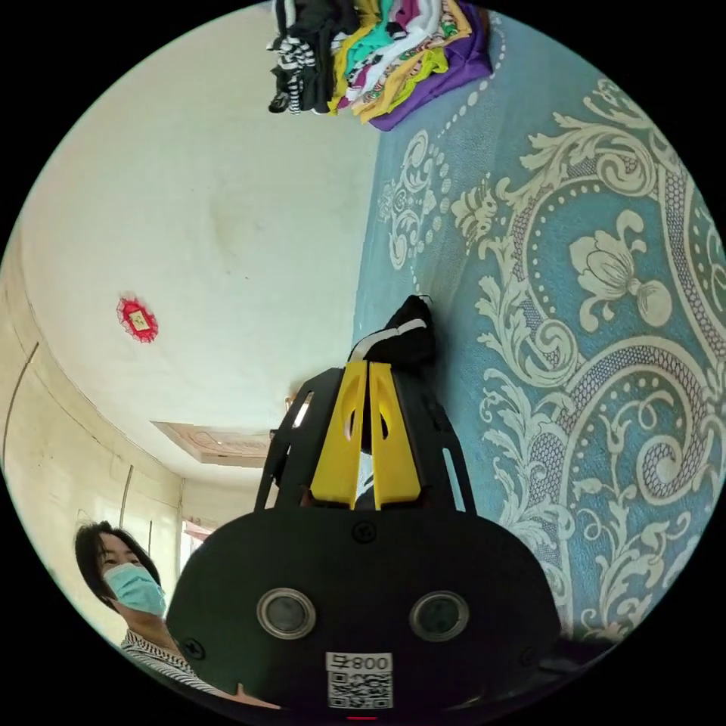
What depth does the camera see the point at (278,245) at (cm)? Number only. 58.2
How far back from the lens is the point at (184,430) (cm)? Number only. 156.3
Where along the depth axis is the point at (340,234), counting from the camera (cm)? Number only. 58.4
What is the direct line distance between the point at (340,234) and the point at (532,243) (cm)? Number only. 62.4
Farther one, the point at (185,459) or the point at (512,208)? point at (185,459)
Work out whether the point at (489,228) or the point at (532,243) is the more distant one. point at (489,228)
